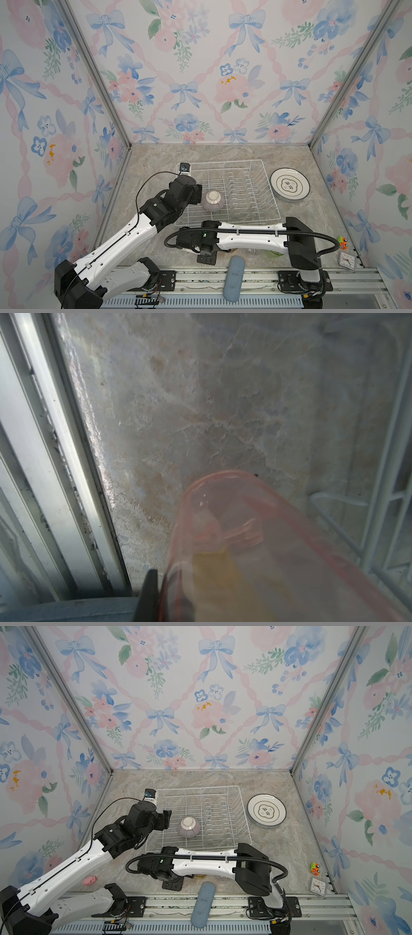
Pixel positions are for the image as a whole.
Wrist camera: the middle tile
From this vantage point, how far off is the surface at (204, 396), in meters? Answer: 0.13
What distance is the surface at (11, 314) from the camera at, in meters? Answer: 0.08
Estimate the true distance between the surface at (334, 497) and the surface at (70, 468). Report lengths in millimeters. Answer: 208
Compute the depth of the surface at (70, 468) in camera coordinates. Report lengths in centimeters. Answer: 12
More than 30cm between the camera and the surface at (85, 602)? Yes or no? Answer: no
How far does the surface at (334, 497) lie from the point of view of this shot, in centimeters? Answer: 19
